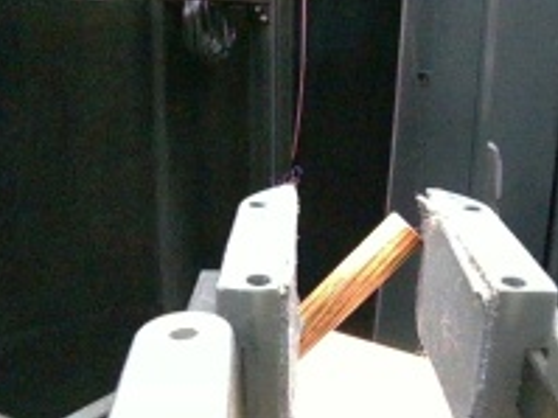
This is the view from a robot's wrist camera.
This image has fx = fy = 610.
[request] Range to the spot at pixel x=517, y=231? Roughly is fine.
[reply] 177 cm.
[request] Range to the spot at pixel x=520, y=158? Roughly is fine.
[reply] 170 cm.
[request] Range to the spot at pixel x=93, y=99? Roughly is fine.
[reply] 120 cm.
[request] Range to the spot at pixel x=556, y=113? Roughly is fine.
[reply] 187 cm.
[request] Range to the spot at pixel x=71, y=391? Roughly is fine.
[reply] 125 cm.
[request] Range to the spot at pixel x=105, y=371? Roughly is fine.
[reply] 131 cm.
